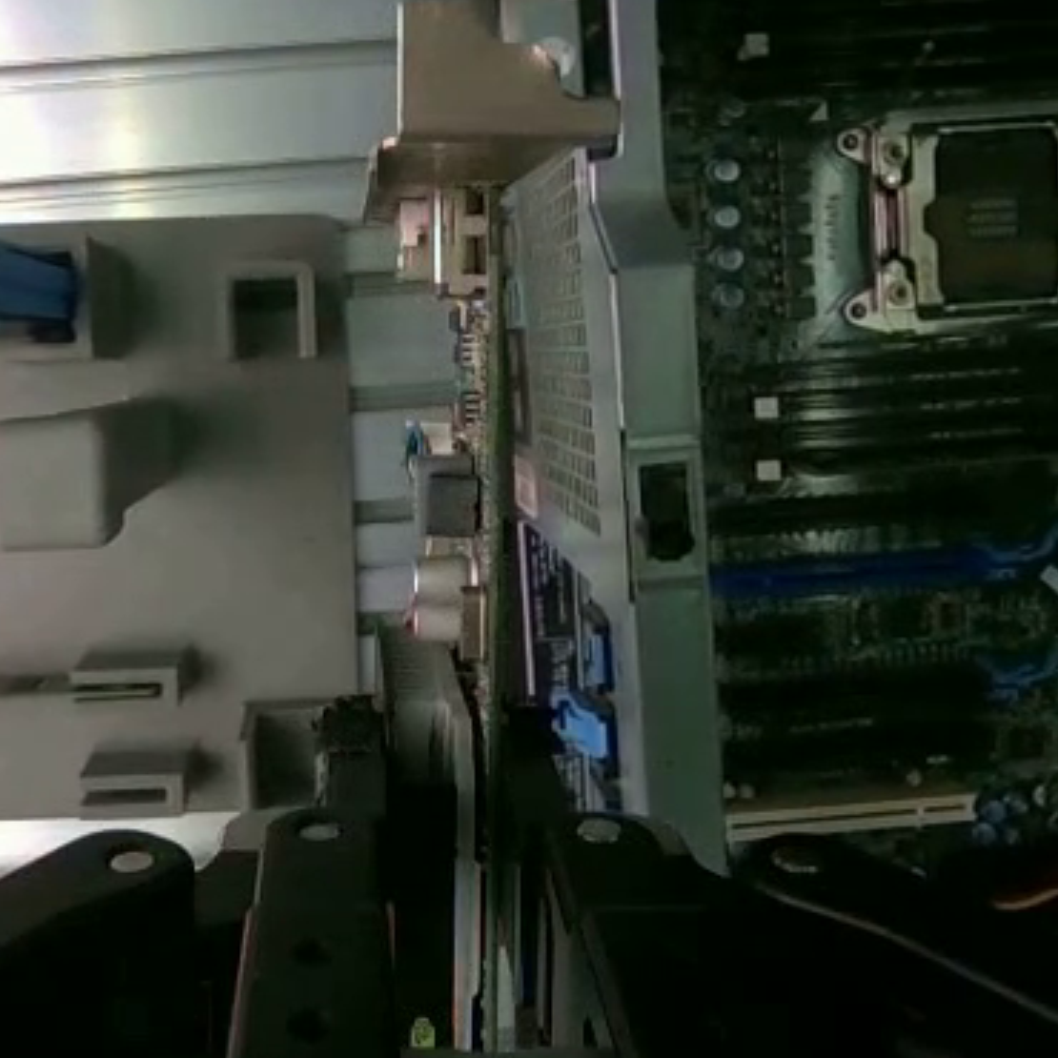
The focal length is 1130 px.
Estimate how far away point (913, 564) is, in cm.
38.0
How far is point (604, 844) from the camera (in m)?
0.11
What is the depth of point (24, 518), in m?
0.25
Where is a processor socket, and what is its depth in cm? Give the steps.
Position in the image: (990, 195)
Opposite edges: (985, 106), (996, 323)
Size in pixels = sqrt((996 - 985)^2 + (323 - 106)^2) = 217 px
Actual size: about 7.2 cm
Distance = focal length * actual size / size in pixels = 1130 * 7.2 / 217 = 37.5 cm
